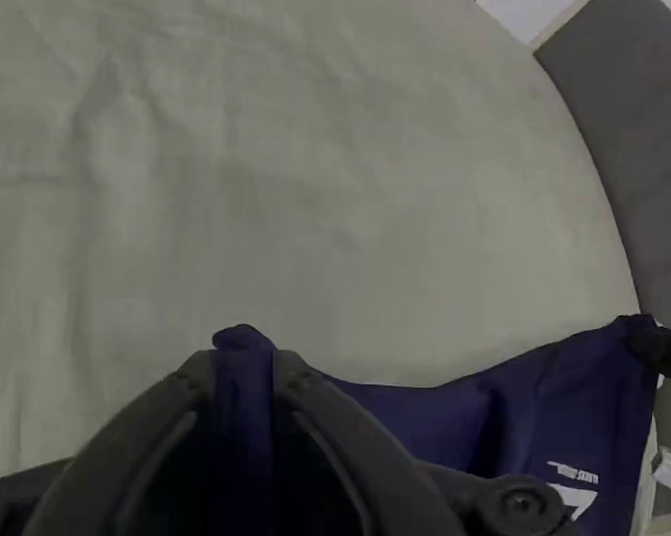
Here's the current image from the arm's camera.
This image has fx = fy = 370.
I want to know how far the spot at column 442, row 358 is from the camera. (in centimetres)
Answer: Roughly 21.8 centimetres from the viewpoint.
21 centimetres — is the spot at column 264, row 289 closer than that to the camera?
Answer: Yes.
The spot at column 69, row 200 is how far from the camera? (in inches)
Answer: Close to 4.8 inches.
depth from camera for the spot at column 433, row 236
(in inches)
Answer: About 9.7 inches from the camera.
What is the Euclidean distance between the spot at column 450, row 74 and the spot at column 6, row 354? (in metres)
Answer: Somewhere around 0.451 metres.
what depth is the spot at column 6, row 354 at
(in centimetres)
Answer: Approximately 9.4 centimetres.
